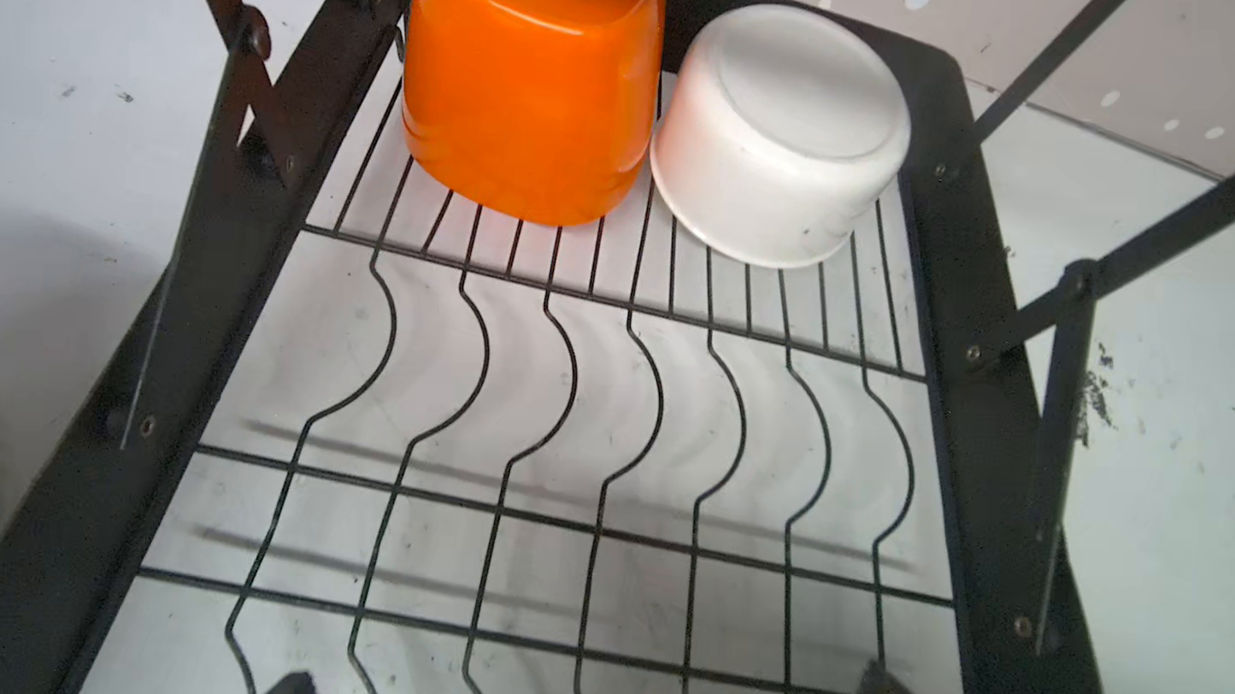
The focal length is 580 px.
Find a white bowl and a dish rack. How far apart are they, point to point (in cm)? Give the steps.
White bowl: pixel (780, 144), depth ≈ 22.6 cm
Dish rack: pixel (684, 350), depth ≈ 25.0 cm
Offset in the image plane ≈ 8.2 cm
Depth offset = 25.0 - 22.6 = 2.4 cm
Straight-line distance = √(offset in the image plane² + depth offset²) = √(8.2² + 2.4²) = 8.5 cm
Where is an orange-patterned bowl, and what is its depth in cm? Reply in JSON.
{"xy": [535, 23], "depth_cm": 19.2}
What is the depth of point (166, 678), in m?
0.179
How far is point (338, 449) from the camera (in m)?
0.212
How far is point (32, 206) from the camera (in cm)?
24.1
